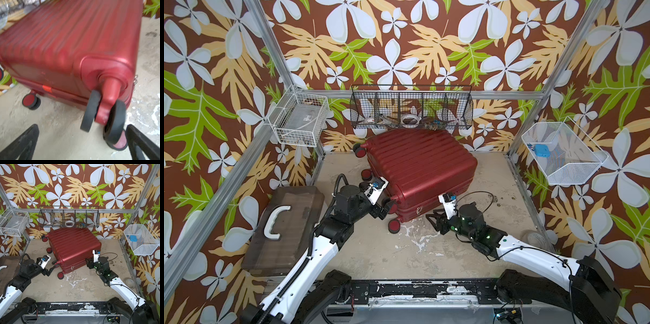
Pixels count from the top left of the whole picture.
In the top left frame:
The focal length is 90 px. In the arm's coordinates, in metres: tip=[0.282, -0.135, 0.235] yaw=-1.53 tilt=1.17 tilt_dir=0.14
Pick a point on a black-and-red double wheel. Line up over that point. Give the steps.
Black-and-red double wheel: pixel (114, 120)
Going straight down, the gripper lands at: (85, 133)
Offset right in the picture ≈ 0.034 m
Offset up in the picture ≈ 0.008 m
Picture right, in the arm's axes = (cos(yaw), sin(yaw)) = (cos(-1.53), sin(-1.53)) = (0.041, -0.999)
Picture up, in the arm's axes = (-sin(yaw), cos(yaw)) = (0.999, 0.041)
Move = offset right · picture right + offset up · picture up = 0.034 · (0.041, -0.999) + 0.008 · (0.999, 0.041) = (0.009, -0.034) m
Target = tip + move = (0.282, -0.135) + (0.009, -0.034) = (0.291, -0.169) m
Length of the move = √(0.009² + (-0.034)²) = 0.035 m
Already lined up (within 0.02 m)? 0.035 ≥ 0.02, so no
